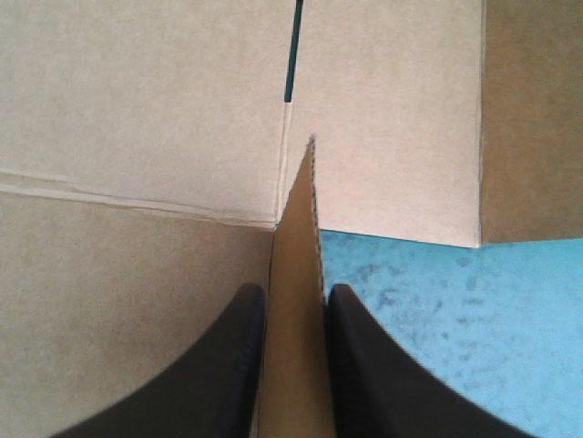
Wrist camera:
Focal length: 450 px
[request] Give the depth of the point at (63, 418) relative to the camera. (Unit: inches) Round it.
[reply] 7 in
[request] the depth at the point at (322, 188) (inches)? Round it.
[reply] 9 in
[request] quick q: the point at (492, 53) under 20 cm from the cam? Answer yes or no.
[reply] no
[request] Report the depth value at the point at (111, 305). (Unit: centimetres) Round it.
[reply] 19 cm
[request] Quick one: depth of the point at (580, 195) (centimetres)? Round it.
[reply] 19 cm
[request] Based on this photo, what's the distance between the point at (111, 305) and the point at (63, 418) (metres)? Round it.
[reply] 0.04 m
